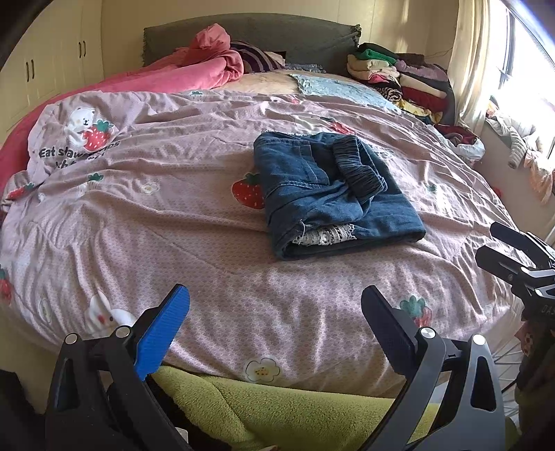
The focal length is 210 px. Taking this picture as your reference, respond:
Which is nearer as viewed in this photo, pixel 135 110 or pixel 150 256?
pixel 150 256

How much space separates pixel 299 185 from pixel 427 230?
189mm

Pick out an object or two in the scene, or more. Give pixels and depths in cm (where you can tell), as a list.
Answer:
- rumpled pink blanket (194, 69): 65.7 cm
- gathered elastic waistband (358, 170): 20.5 cm
- blue denim pants (333, 194): 19.2 cm
- pink strawberry-print duvet (173, 214): 20.7 cm
- grey headboard (249, 38)

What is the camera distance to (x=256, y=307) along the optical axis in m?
0.172

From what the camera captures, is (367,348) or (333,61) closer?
(367,348)

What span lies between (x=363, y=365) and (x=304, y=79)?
50.27 inches

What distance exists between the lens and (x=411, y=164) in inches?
14.42

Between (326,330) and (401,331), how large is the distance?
0.358 feet

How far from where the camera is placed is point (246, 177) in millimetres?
278

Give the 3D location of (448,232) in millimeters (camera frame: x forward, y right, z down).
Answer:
(235, 254, 6)

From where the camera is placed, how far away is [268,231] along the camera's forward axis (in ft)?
0.693

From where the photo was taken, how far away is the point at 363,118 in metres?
0.468

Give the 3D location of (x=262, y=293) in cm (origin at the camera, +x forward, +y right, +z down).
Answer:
(17.8, -1.1, 5.6)

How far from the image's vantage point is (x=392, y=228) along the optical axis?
0.654ft

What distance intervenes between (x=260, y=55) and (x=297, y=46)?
1.878ft

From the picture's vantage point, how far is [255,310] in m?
0.171

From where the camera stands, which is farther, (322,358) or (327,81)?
(327,81)

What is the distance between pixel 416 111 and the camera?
1287 millimetres
